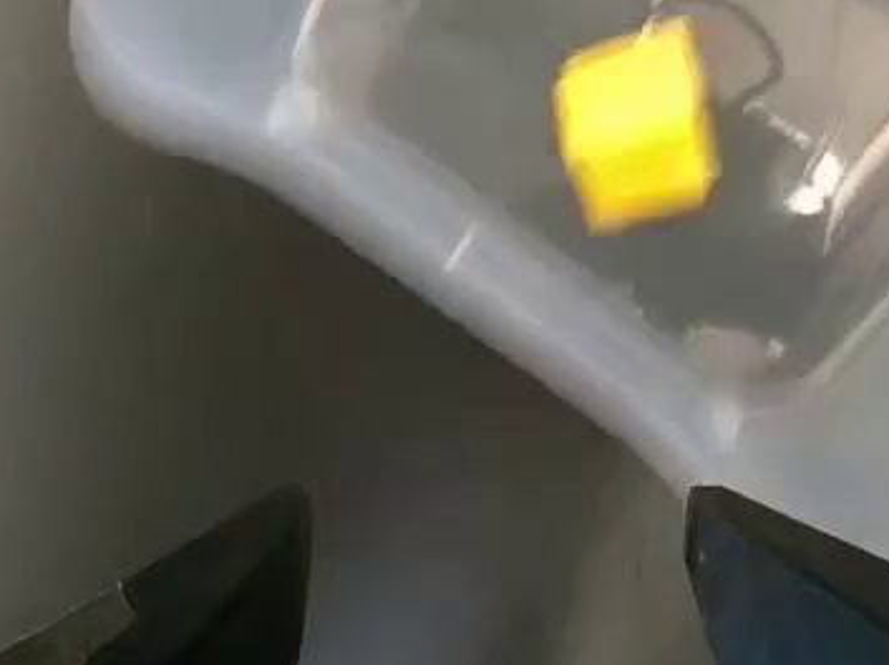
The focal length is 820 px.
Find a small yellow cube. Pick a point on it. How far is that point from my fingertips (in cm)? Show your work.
Where the fingertips would meet: at (503, 519), depth ≈ 11.0 cm
Small yellow cube: at (635, 122), depth ≈ 19.6 cm
Ahead = object depth - fingertip depth = 19.6 - 11.0 = 8.6 cm
Right of the fingertips ≈ 4.0 cm
Down from the fingertips ≈ -8.0 cm
Distance = sqrt(ahead^2 + right^2 + down^2) = sqrt(8.6^2 + 4.0^2 + (-8.0)^2) = 12.4 cm
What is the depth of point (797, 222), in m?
0.203
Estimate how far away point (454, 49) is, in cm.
21.4
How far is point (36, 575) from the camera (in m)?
0.295
